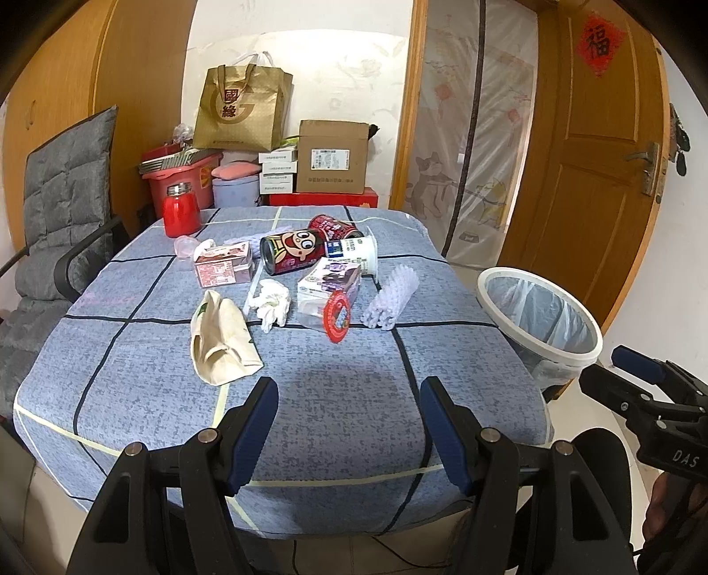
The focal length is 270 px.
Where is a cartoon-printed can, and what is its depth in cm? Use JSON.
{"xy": [286, 252], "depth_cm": 33.1}
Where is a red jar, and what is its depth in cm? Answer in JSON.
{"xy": [180, 212], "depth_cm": 43.0}
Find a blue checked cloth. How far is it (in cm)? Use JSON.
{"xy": [348, 461], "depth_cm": 17.0}
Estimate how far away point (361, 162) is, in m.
0.860
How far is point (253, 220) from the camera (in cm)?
51.6
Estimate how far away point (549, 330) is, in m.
0.434
